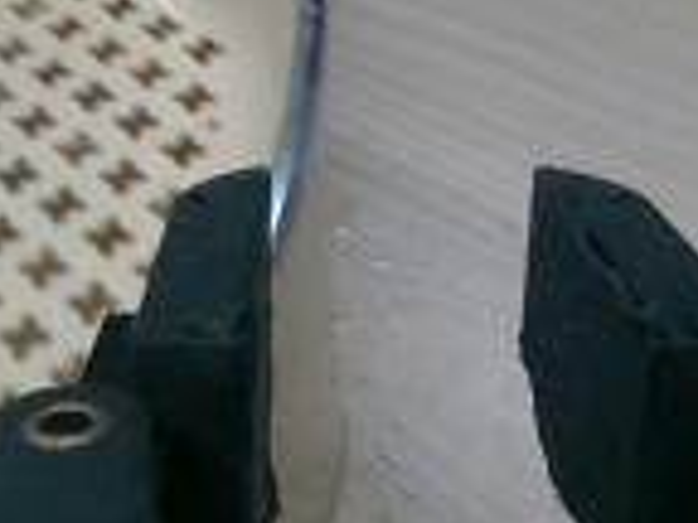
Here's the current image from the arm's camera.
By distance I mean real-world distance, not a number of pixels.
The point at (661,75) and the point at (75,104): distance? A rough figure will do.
Approximately 207 mm.
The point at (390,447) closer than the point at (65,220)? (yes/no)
No
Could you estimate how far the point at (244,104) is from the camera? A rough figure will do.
Roughly 183 mm.
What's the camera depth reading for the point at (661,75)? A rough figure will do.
Close to 327 mm.
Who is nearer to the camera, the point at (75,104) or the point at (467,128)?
It looks like the point at (75,104) is nearer.
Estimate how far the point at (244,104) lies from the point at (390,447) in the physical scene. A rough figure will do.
Roughly 108 mm.
